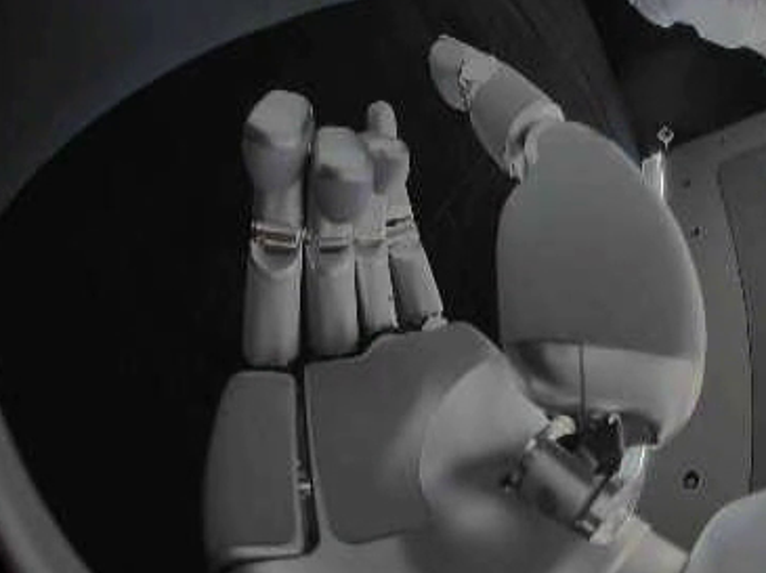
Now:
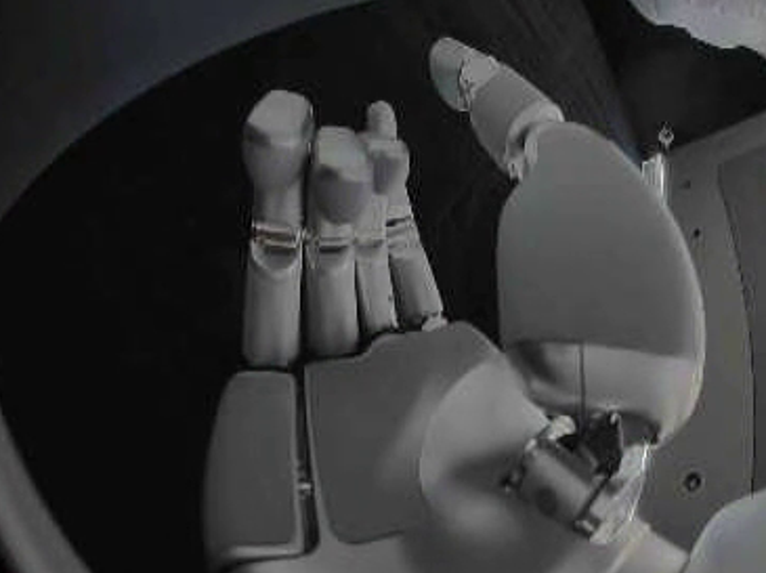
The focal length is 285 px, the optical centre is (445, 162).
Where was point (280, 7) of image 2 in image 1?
[281, 3]
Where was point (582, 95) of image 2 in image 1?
[583, 94]
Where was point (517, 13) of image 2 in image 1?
[517, 12]
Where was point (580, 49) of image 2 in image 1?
[580, 48]
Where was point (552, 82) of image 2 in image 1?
[553, 81]
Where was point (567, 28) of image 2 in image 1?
[568, 27]
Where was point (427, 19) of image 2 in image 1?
[427, 17]
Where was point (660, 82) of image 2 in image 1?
[660, 81]
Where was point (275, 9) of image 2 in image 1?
[277, 5]
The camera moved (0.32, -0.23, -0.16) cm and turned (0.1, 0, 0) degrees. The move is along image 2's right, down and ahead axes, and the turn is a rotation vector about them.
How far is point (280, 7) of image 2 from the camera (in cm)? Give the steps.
In image 1: (281, 3)
Lens distortion: too large to triangulate
Depth ≈ 25.8 cm
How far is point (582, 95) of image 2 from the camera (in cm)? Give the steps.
In image 1: (583, 94)
Lens distortion: too large to triangulate
Depth ≈ 191.3 cm
